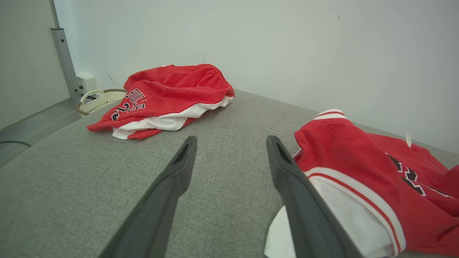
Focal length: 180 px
If I'm looking through this camera, how far away is the garment at column 174, row 92?
A: 6 inches B: 11 inches C: 4 inches
Answer: B
What size is the garment at column 174, row 92 along its longest edge?
A: 9 inches B: 5 inches
Answer: A
